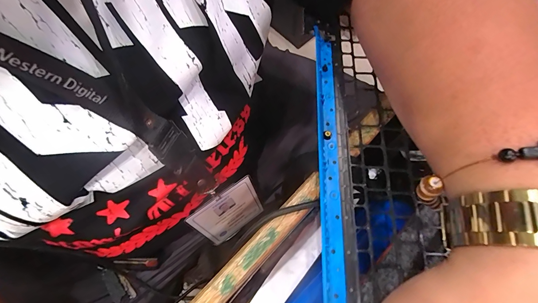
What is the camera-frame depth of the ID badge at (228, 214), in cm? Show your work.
Opposite edges: (189, 225), (249, 176)
True size across the line of sight ≈ 11.0 cm
Apparent size = √((249 − 189)² + (225 − 176)²) = 77 px
Focal length ≈ 280 px
Depth = focal length × true size / apparent size = 280 × 11.0 / 77 = 40.0 cm
